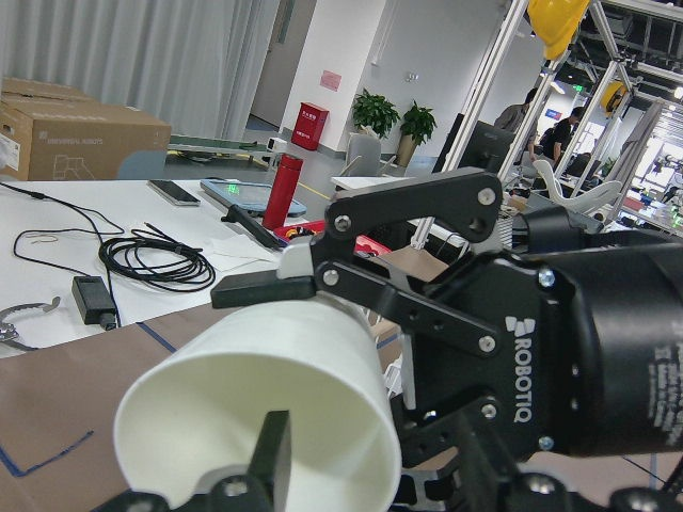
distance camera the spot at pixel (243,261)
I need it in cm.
118.0 cm
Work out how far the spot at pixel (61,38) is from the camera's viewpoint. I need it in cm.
318.9 cm
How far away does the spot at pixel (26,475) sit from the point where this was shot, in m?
0.455 m
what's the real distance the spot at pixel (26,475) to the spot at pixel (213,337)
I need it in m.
0.441 m
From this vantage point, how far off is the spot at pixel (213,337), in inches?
5.7 in
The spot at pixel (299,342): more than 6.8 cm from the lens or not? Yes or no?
yes
